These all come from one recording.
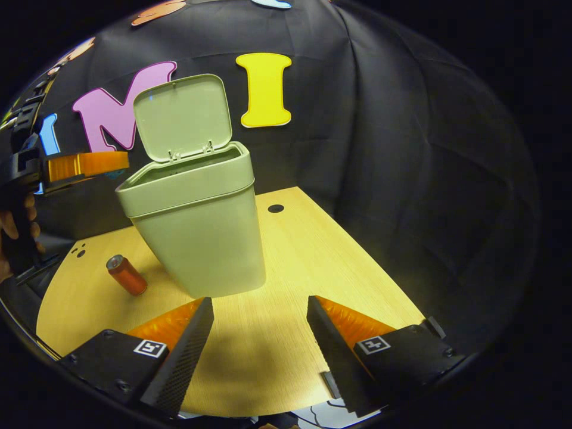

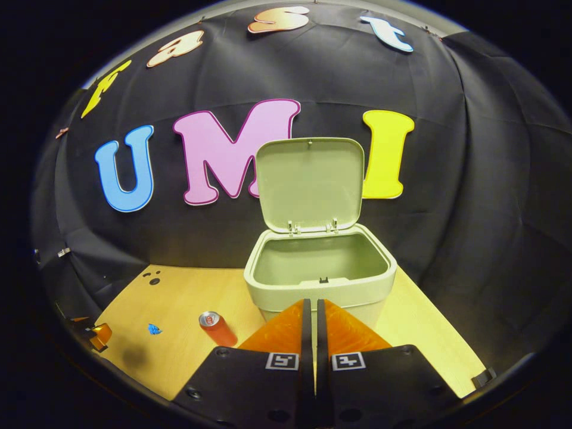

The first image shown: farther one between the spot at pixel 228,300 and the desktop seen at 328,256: The desktop seen at 328,256.
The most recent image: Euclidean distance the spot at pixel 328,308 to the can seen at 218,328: 33.5cm.
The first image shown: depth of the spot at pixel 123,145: 36.8cm.
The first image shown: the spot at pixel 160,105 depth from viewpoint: 25.3cm.
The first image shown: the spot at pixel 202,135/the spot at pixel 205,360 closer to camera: The spot at pixel 205,360.
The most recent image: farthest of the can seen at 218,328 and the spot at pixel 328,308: The can seen at 218,328.
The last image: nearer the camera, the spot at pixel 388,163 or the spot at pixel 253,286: The spot at pixel 253,286.
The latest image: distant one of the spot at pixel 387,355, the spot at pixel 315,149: The spot at pixel 315,149.
